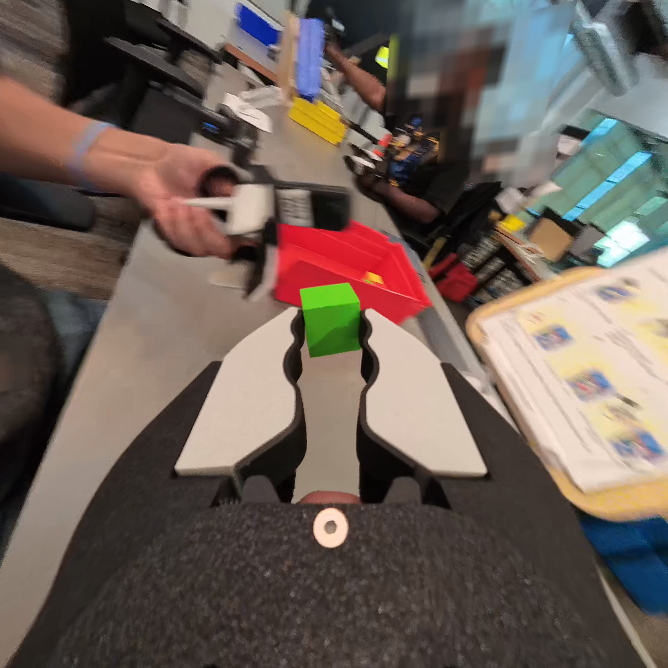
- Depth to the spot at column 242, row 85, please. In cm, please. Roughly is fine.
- 131 centimetres
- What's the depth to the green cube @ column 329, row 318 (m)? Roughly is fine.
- 0.12 metres
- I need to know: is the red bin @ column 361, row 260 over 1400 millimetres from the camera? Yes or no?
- No
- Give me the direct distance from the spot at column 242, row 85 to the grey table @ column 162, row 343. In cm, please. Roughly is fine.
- 154 centimetres
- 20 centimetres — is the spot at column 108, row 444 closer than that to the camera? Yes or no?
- No
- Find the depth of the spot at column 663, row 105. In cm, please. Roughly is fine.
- 387 centimetres
